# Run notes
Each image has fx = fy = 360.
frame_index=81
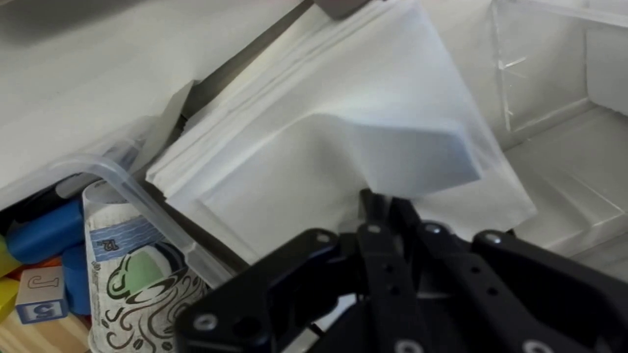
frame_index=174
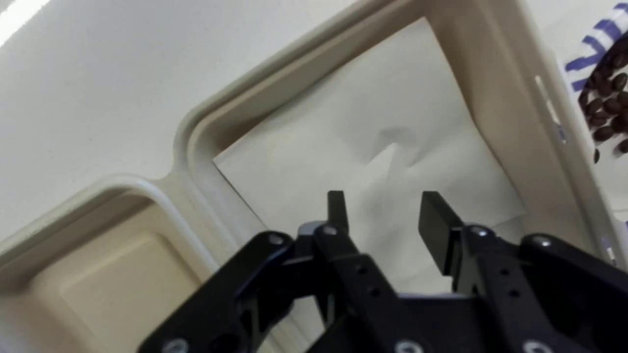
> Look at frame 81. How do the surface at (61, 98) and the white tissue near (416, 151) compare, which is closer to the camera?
The white tissue near (416, 151)
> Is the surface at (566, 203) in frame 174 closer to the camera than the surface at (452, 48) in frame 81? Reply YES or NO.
YES
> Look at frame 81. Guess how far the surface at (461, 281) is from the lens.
About 9.2 centimetres
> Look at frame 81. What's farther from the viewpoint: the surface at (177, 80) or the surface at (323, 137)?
The surface at (177, 80)
